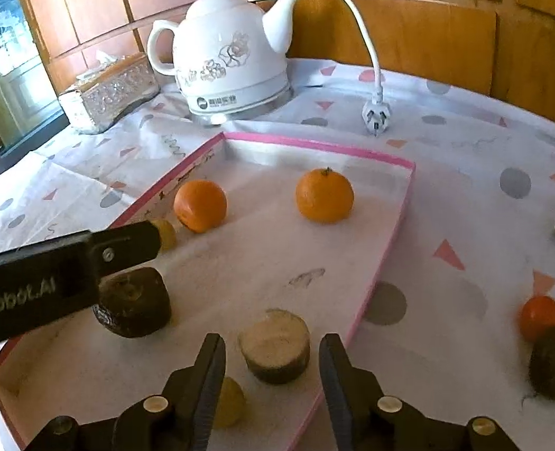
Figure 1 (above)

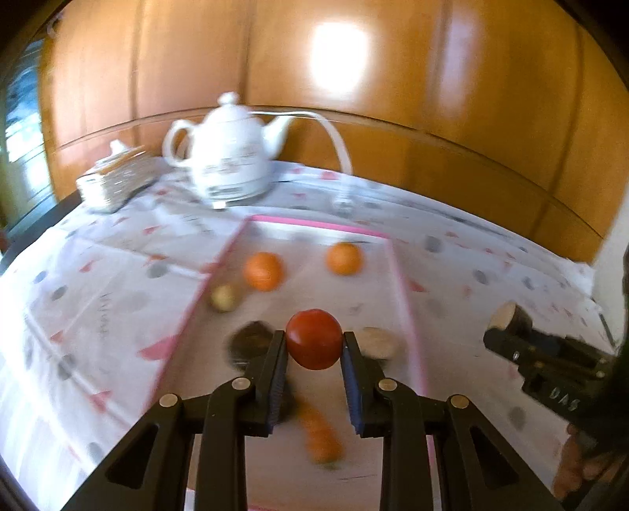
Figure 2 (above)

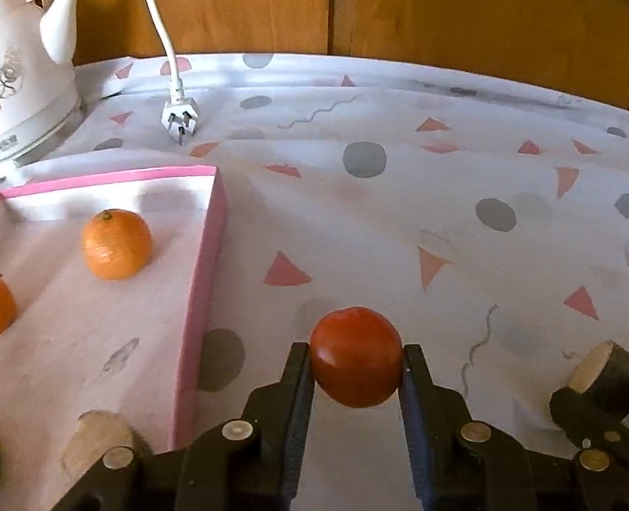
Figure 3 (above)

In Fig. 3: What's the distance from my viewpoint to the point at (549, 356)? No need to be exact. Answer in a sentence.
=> The range from the camera to the point at (549, 356) is 18 cm.
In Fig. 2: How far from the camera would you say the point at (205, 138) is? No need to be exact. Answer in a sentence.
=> The distance between the camera and the point at (205, 138) comes out to 31 cm.
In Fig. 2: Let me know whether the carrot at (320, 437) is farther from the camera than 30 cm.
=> no
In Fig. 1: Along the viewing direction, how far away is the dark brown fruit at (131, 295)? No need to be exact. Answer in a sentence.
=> The dark brown fruit at (131, 295) sits 17 cm from the camera.
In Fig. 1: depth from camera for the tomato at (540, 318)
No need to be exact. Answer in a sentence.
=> Relative to the camera, the tomato at (540, 318) sits at a depth of 14 cm.
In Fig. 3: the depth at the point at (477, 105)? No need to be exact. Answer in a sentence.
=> Along the camera's viewing axis, the point at (477, 105) is 35 cm out.
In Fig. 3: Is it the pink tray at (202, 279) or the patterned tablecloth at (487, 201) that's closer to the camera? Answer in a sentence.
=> Depth-wise, of the pink tray at (202, 279) and the patterned tablecloth at (487, 201), the nearer is the pink tray.
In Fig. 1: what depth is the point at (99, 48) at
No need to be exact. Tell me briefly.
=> The point at (99, 48) is at a depth of 77 cm.
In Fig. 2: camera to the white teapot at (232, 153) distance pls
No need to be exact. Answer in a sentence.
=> The distance between the camera and the white teapot at (232, 153) comes out to 33 cm.
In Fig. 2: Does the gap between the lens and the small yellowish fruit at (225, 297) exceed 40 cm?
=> no
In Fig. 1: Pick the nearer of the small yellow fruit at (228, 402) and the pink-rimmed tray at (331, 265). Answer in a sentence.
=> Measured from the camera, the closer of the small yellow fruit at (228, 402) and the pink-rimmed tray at (331, 265) is the small yellow fruit.
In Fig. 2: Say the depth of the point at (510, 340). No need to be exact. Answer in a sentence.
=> The point at (510, 340) has a depth from the camera of 13 cm.
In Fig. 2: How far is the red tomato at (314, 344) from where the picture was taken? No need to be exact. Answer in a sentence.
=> The distance from the camera to the red tomato at (314, 344) is 11 cm.
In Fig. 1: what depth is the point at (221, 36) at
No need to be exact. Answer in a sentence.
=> The range from the camera to the point at (221, 36) is 34 cm.
